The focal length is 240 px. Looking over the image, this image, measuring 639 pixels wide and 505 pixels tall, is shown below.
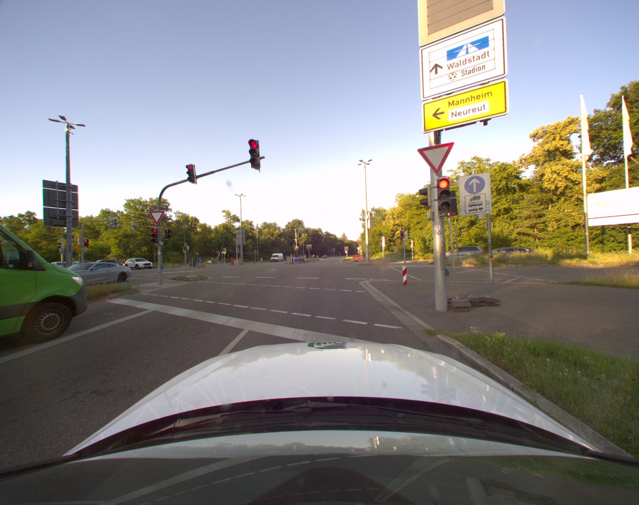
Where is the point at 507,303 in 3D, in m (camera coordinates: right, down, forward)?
(4.72, 1.32, 6.14)

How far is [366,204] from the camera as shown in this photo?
3407 centimetres

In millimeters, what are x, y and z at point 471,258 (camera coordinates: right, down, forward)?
(11084, 535, 17968)

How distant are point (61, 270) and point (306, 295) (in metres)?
6.06

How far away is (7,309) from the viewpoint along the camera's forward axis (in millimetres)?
3818

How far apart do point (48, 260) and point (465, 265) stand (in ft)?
67.2

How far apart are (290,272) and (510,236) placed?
35010 millimetres

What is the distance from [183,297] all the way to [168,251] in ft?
215

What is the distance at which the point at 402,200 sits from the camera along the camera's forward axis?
6503cm

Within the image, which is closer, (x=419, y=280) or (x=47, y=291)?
(x=47, y=291)

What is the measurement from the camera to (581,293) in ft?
22.8

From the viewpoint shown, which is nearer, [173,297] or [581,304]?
[581,304]

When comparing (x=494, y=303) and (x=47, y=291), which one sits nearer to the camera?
(x=47, y=291)

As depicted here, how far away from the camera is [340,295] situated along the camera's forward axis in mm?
8249

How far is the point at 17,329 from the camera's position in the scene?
396 cm

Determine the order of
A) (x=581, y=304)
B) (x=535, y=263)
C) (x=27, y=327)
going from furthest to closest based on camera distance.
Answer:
1. (x=535, y=263)
2. (x=581, y=304)
3. (x=27, y=327)

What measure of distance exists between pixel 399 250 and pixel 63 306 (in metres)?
56.5

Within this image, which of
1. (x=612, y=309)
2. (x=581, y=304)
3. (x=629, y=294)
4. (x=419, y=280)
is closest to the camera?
(x=612, y=309)

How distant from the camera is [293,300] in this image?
301 inches

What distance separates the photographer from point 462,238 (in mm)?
38640

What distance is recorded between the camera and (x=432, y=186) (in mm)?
5972

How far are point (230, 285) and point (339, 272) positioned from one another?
7471mm

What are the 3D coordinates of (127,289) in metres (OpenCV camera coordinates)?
(-8.12, 1.56, 9.88)
